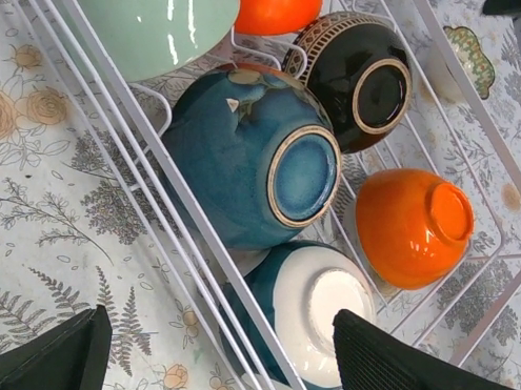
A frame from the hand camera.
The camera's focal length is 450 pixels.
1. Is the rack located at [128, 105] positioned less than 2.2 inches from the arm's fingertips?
No
